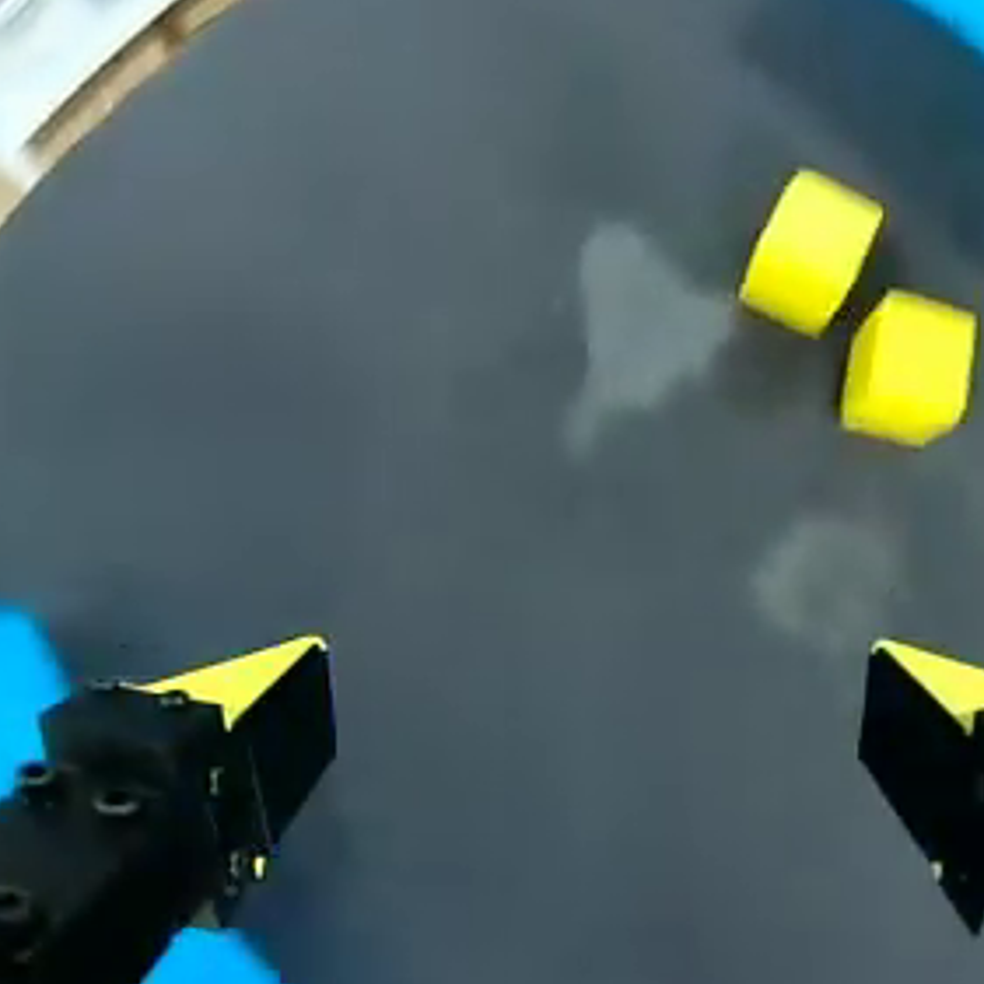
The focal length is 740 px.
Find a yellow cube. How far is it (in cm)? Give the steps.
Pixel: (814, 246)
Endpoints: (766, 231), (857, 277)
Size in the image = √((857 - 766)² + (277 - 231)²) = 102 px
Physical size ≈ 3.0 cm
Depth = focal length · physical size / size in the image = 740 · 3.0 / 102 = 21.8 cm
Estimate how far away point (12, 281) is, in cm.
25.2
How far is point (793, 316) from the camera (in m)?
0.229
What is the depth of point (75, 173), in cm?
26.6
